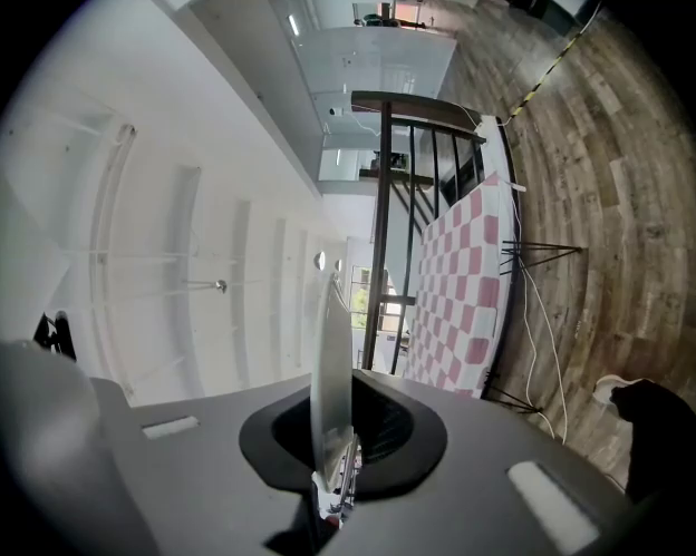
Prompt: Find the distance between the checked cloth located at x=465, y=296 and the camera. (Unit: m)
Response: 0.48 metres

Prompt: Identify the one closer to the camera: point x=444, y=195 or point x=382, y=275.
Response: point x=382, y=275

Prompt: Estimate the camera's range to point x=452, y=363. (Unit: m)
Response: 0.49 metres

